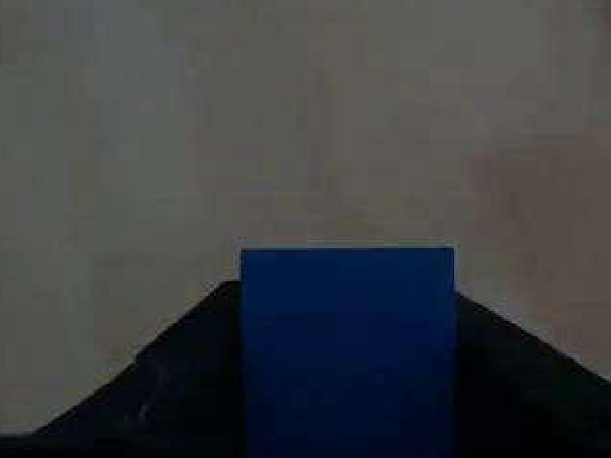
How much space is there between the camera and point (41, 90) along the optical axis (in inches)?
8.08

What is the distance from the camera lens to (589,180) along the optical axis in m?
0.225

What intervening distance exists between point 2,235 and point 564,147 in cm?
19.7

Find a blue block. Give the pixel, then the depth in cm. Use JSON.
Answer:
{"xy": [348, 355], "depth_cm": 8.8}

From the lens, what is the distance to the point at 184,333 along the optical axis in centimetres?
8.4

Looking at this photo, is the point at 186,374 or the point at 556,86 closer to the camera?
the point at 186,374

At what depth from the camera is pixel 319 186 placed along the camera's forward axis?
215mm

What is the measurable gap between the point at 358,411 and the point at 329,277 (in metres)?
0.019

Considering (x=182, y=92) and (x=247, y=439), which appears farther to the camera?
(x=182, y=92)

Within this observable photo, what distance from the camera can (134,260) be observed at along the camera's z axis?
208 millimetres

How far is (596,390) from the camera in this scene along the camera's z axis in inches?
2.74

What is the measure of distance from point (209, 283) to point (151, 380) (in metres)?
0.142

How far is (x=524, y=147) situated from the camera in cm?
22.3

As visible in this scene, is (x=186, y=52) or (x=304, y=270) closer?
(x=304, y=270)

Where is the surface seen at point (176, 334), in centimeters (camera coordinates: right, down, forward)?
(-1.7, 1.4, 8.4)

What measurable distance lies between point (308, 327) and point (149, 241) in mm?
132

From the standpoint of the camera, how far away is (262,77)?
21.3cm

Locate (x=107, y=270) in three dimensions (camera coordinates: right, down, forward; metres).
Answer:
(-0.067, 0.014, 0.207)
